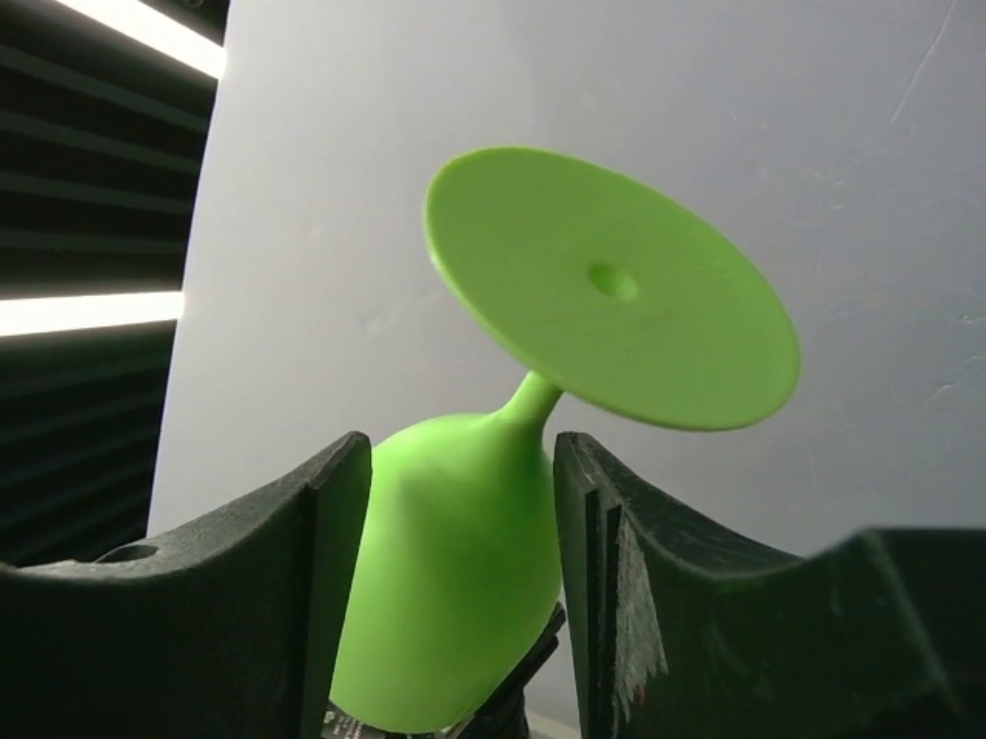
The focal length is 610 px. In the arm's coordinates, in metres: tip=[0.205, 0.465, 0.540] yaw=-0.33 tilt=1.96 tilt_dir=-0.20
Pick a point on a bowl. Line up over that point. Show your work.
Bowl: pixel (462, 585)
Going straight down, the gripper lands at: (475, 448)
Offset right in the image ~ -0.026 m
Offset up in the image ~ 0.021 m (measured parallel to the ground, though from here the point appears below the landing spot)
Image right, in the arm's axes = (cos(yaw), sin(yaw)) = (cos(-0.33), sin(-0.33)) = (0.946, -0.324)
Image up, in the arm's axes = (-sin(yaw), cos(yaw)) = (0.324, 0.946)
Move = offset right * image right + offset up * image up = -0.026 * (0.946, -0.324) + 0.021 * (0.324, 0.946) = (-0.018, 0.028) m
New position = tip + move = (0.205, 0.465) + (-0.018, 0.028) = (0.187, 0.493) m
Distance to move = sqrt((-0.018)**2 + 0.028**2) = 0.033 m
Lined up to begin with (within 0.02 m)? 0.033 >= 0.02, so no
